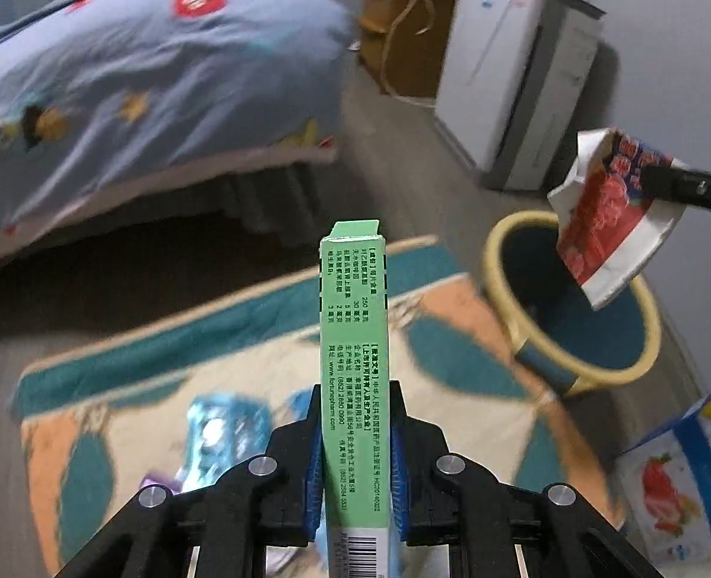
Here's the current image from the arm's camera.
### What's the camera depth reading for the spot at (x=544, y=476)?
26.1 cm.

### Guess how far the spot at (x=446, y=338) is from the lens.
34.7 cm.

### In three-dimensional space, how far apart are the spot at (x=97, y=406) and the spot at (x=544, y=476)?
41.4 cm.

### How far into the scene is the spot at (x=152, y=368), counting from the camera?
29.4 cm.

